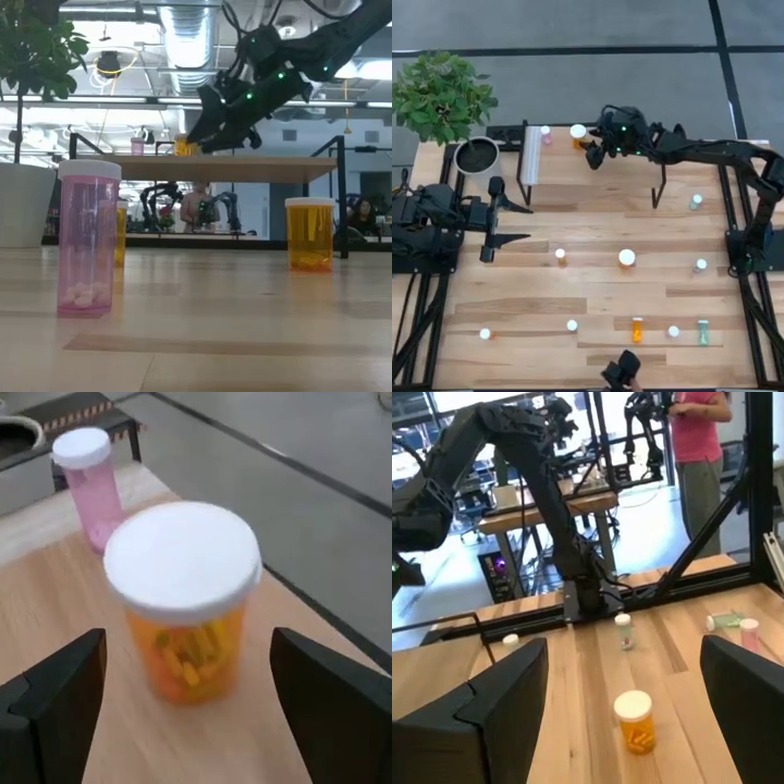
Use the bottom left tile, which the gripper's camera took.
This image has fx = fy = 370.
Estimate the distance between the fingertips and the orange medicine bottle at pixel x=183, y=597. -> Around 2.5 cm, I'd say.
